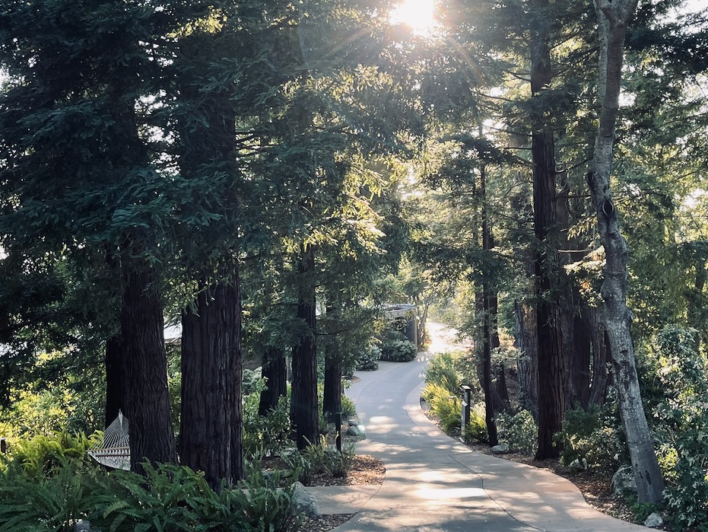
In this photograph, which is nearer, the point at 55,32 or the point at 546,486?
the point at 55,32

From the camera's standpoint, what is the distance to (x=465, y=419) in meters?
21.8

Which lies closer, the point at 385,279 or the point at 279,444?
the point at 279,444

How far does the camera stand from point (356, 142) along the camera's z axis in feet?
28.3

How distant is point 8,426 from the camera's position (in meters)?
19.8

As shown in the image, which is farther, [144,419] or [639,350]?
[639,350]

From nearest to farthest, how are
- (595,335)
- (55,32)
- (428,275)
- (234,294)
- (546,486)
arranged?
(55,32)
(234,294)
(546,486)
(428,275)
(595,335)

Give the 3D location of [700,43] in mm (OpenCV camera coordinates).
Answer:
(5433, -3492, 11406)

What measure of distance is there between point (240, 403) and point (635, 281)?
10879 mm

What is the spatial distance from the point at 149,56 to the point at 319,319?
963cm

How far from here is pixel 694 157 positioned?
1408 cm

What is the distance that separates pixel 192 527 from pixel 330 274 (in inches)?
262

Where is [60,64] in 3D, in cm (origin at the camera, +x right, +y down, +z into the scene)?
(-311, -215, 807)

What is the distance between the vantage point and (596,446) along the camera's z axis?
1170 cm

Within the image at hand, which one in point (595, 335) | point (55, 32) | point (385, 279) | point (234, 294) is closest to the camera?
point (55, 32)

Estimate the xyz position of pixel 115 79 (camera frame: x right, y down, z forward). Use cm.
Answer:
(-257, -201, 818)

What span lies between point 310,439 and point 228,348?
735 centimetres

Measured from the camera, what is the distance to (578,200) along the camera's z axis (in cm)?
1855

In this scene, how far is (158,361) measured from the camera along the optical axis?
9.84m

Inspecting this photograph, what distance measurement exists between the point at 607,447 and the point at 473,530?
418 cm

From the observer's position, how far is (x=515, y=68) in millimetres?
18217

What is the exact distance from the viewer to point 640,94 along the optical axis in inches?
587

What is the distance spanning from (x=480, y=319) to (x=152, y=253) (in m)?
13.7
